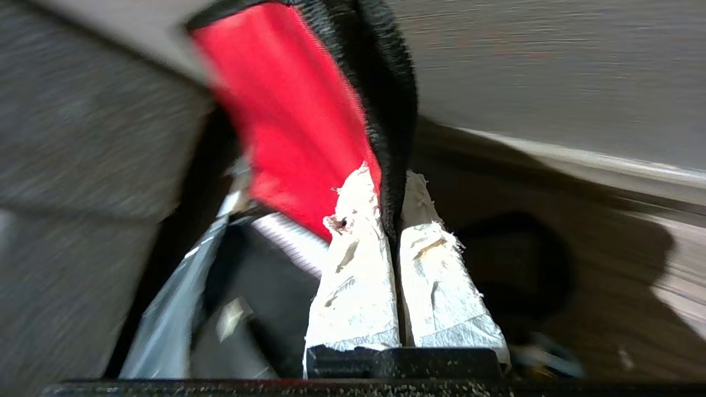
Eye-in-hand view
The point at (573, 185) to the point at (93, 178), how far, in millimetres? ~624 mm
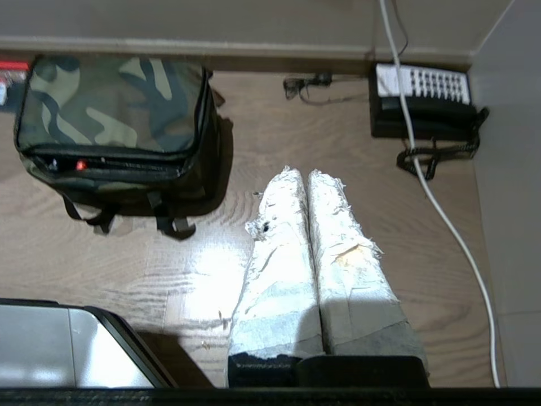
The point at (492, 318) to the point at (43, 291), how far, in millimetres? ~831 mm
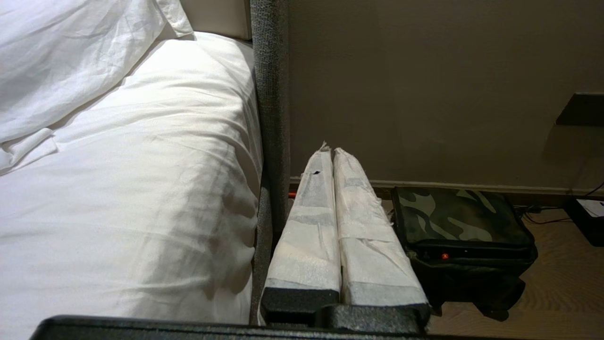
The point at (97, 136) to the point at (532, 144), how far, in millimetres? ~1069 mm
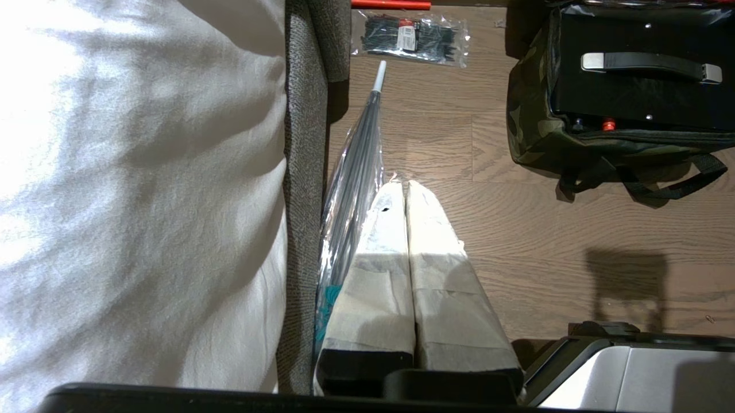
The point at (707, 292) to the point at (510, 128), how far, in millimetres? ~430 mm
